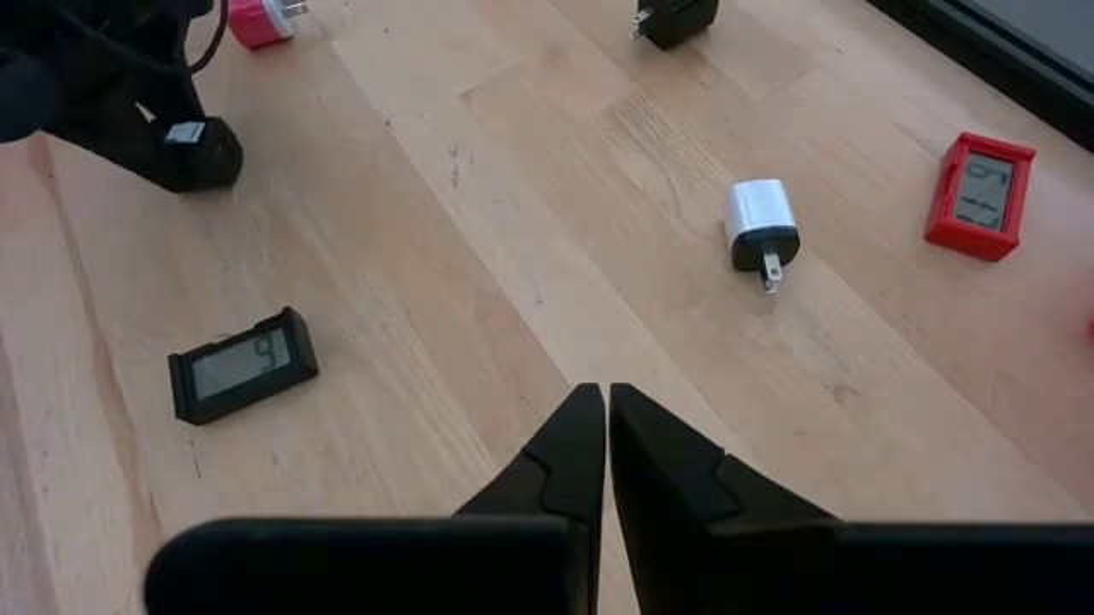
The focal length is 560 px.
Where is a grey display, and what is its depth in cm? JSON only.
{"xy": [257, 356], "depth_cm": 26.5}
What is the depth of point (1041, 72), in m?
0.295
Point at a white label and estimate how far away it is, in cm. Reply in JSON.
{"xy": [183, 134], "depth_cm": 30.6}
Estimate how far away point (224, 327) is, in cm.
28.7
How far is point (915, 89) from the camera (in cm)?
31.9
